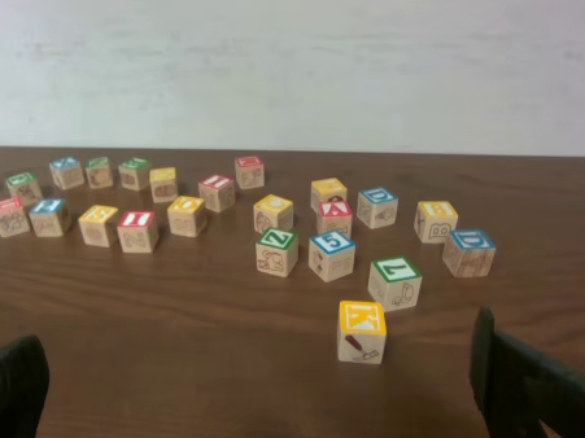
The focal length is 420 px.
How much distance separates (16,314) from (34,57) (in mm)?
420

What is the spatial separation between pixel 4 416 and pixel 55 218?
15.42 inches

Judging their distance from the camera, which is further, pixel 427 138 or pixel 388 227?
pixel 427 138

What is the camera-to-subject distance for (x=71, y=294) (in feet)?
1.142

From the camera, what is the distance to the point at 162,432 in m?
0.248

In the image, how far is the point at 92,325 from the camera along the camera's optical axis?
1.048ft

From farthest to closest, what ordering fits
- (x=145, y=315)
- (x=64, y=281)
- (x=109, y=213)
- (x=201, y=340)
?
(x=109, y=213), (x=64, y=281), (x=145, y=315), (x=201, y=340)

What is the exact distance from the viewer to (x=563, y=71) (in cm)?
56.8

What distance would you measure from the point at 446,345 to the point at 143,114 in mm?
507

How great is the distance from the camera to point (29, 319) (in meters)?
0.324

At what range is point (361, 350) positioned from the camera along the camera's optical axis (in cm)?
29.1

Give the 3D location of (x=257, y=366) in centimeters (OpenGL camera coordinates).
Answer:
(-2.5, -10.2, -29.1)

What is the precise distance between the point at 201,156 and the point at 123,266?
26.1cm

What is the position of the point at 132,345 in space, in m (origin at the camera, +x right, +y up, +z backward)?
(-0.119, -0.095, -0.304)

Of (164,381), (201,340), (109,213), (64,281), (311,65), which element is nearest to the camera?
(164,381)

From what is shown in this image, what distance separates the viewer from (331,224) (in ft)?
1.346

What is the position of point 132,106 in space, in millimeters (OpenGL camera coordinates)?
(-235, 166, -601)

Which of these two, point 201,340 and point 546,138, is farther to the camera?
point 546,138

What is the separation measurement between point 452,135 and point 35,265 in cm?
54.7

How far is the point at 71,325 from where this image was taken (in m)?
0.319

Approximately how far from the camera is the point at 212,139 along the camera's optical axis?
62.2 cm

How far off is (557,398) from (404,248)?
1.146ft
